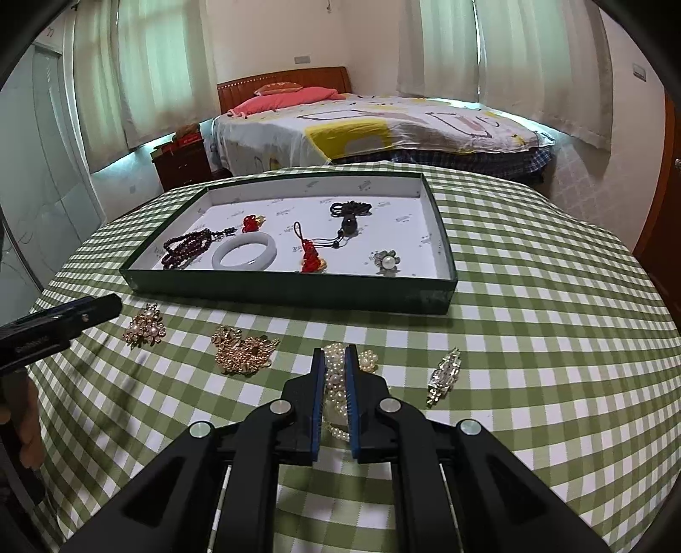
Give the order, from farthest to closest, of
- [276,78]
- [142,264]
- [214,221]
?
[276,78], [214,221], [142,264]

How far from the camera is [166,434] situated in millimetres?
130

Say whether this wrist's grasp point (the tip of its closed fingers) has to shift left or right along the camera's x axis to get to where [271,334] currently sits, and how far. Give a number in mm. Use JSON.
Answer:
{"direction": "left", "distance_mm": 46}

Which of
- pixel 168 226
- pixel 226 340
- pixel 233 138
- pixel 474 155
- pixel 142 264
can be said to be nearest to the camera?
pixel 226 340

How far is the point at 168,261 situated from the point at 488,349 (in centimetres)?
33.0

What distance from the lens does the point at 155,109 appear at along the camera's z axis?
1438 mm

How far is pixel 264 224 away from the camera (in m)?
0.31

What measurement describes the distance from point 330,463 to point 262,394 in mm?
61

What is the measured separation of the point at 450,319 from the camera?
180 mm

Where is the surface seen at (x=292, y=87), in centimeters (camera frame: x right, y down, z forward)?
(-34.9, -174.8, 169.9)

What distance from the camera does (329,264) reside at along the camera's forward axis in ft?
0.77

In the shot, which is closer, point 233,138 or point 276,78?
point 233,138

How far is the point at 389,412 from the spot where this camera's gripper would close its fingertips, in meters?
0.06

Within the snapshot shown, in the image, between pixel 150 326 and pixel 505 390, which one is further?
pixel 150 326

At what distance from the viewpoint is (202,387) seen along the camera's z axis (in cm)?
15.8

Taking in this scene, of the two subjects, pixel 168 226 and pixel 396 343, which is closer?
pixel 396 343

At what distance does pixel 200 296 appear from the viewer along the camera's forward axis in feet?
0.72

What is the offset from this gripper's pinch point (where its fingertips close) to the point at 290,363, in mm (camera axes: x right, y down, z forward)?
(-30, 11, 39)

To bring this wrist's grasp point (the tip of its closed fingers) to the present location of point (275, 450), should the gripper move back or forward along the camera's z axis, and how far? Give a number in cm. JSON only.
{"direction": "back", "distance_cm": 7.0}

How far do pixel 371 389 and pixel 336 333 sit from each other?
3.98 inches

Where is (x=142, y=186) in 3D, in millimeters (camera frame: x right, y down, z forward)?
(-1819, -1012, 1850)

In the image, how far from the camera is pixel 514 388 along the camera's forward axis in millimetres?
132

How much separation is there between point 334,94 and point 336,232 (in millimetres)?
2223

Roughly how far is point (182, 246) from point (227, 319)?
6.00 inches

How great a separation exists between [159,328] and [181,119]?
2440mm

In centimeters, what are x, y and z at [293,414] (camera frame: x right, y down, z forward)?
(-1.2, 3.6, 7.0)

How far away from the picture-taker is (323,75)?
201.0cm
